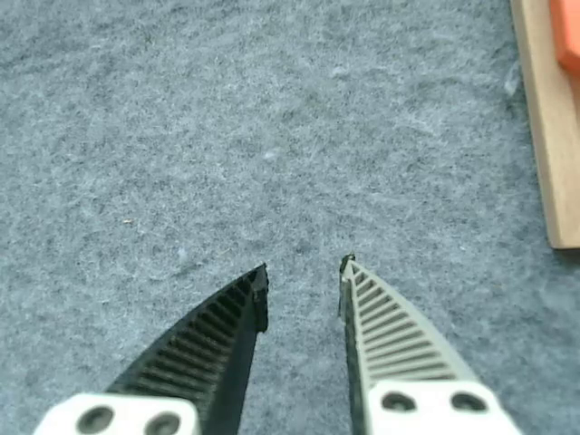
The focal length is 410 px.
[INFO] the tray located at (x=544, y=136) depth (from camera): 12.3cm
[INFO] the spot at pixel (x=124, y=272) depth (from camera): 16.0cm
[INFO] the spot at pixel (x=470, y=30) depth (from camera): 13.8cm
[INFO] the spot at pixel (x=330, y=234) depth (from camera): 14.4cm
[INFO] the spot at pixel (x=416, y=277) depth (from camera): 13.7cm
